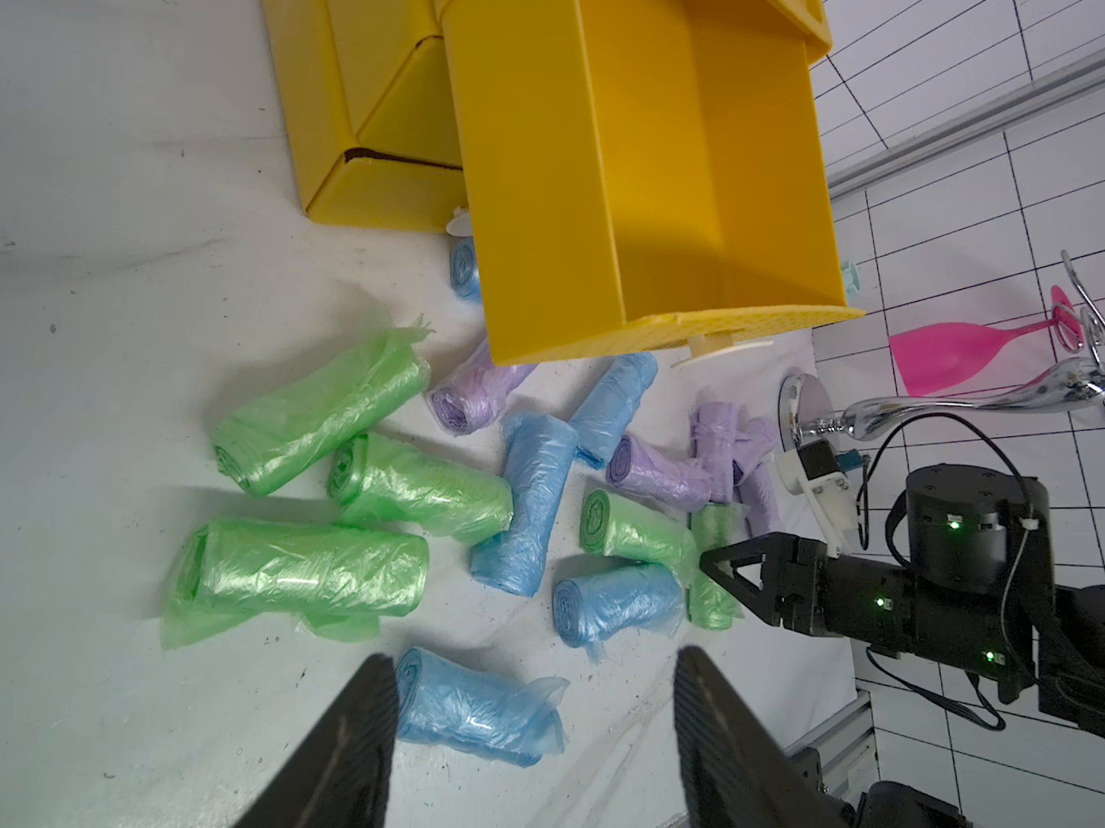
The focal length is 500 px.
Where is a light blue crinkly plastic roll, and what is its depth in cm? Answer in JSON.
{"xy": [508, 559], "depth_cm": 30.1}
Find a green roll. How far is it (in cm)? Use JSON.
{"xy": [296, 423], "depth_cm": 23.2}
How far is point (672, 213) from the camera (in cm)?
25.7
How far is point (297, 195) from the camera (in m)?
0.285
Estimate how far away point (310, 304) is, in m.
0.280
